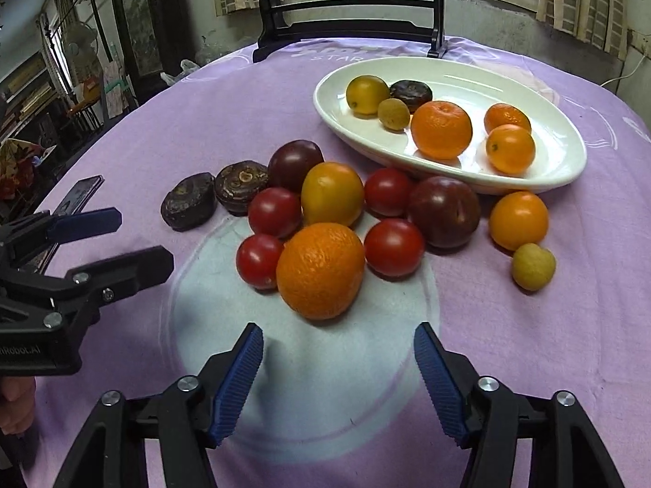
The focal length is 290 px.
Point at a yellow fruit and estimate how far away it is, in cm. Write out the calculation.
Pixel: (332, 194)
Edges: (301, 193), (364, 194)
Apparent size = √((364 - 301)² + (194 - 193)²) = 63 px
Physical size ≈ 3.5 cm
Depth = focal length · physical size / apparent size = 290 · 3.5 / 63 = 16.1 cm
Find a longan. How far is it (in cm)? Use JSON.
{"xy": [533, 267], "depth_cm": 12.3}
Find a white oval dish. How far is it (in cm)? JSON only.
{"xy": [565, 157], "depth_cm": 17.8}
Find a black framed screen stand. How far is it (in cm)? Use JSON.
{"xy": [352, 27], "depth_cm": 41.0}
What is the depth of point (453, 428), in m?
0.067
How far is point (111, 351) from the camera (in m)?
0.132
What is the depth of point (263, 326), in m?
0.139
